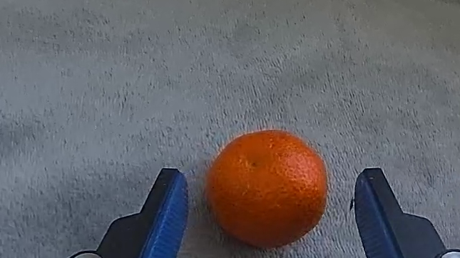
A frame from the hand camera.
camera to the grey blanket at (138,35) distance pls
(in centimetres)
17.3 cm

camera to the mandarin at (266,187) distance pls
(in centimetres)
12.0 cm

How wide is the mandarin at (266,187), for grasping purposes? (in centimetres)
3.7 cm

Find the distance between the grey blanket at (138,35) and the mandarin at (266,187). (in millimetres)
89 mm

